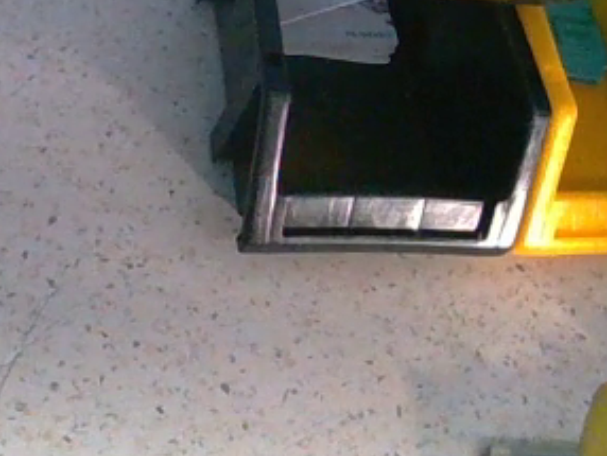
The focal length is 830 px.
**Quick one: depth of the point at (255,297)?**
35.5 cm.

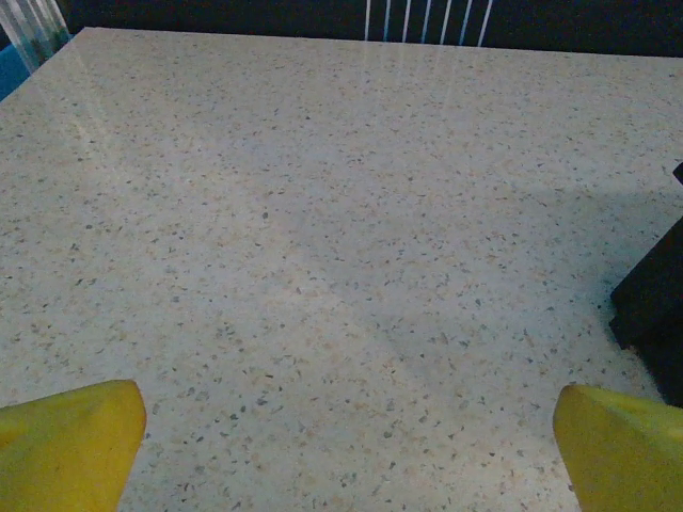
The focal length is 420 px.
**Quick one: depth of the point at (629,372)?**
18.5 cm.

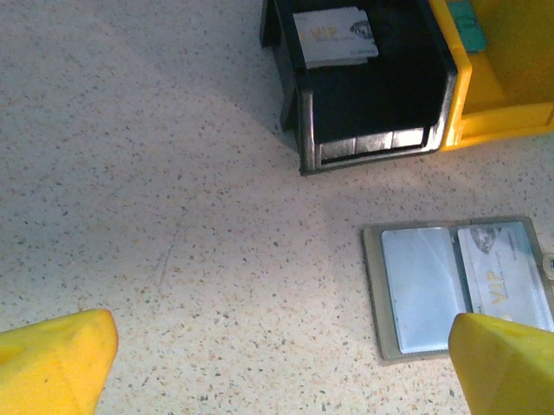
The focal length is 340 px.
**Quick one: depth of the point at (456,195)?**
30.3 cm.

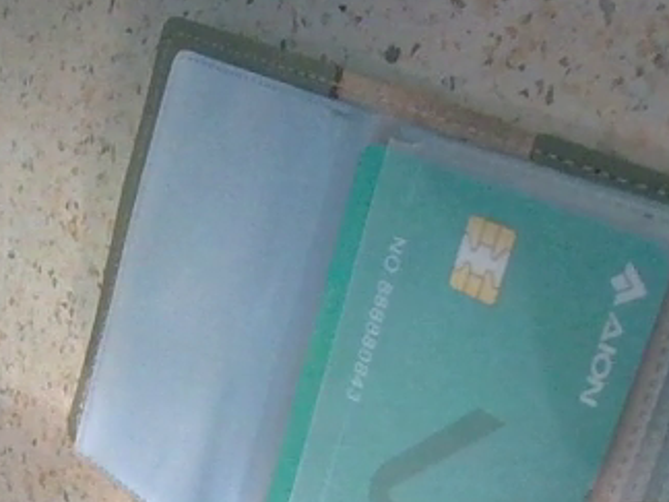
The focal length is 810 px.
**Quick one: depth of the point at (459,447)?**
11.2 cm.

